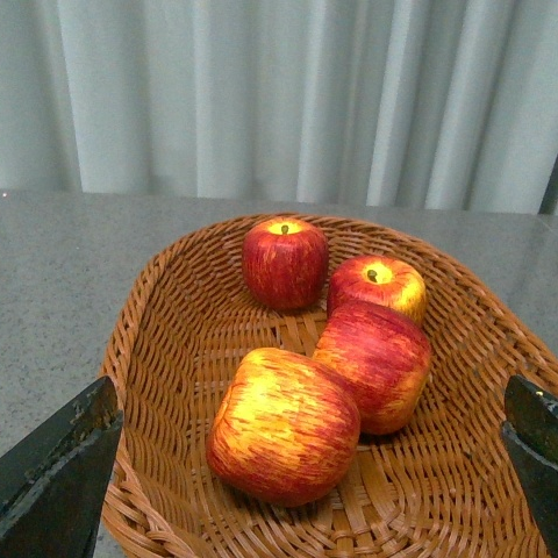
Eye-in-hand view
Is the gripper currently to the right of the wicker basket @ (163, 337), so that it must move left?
Yes.

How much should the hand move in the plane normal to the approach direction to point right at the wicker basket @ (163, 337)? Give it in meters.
0.072 m left and 0.110 m down.

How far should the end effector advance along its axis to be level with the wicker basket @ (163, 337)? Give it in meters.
0.167 m forward.

